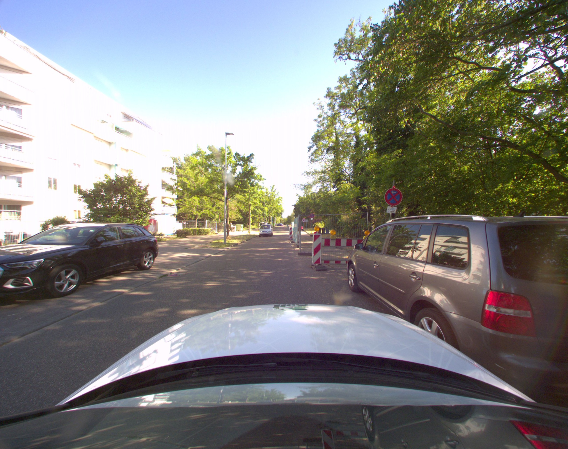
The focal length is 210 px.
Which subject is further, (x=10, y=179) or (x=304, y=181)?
(x=304, y=181)

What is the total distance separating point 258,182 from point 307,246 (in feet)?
73.6

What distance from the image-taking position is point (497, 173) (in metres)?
6.09

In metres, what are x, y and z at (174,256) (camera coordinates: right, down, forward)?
(-5.46, 1.58, 10.27)

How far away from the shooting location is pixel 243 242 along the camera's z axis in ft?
62.0

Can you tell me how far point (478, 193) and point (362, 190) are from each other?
31.4 ft

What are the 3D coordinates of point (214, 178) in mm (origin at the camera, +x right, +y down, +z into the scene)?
(-7179, -4257, 20677)

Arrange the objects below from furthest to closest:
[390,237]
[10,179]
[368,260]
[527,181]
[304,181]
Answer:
[304,181], [10,179], [527,181], [368,260], [390,237]

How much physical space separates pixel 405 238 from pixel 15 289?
700cm

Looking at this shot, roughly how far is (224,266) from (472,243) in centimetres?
747

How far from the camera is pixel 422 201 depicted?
8.13 m

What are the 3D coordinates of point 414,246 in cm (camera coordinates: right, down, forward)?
(160, 29, 269)

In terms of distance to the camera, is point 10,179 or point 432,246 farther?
point 10,179

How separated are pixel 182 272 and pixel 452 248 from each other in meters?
7.36

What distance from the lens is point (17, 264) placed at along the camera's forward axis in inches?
164

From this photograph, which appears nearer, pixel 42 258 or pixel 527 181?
pixel 42 258

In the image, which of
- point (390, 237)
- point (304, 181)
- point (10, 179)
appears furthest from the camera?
point (304, 181)

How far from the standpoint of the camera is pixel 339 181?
20602mm

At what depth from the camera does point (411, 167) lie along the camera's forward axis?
778cm

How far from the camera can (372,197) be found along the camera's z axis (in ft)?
40.4

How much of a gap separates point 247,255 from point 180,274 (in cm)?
391

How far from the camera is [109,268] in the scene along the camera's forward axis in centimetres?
584

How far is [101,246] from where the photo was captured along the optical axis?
5.62 m
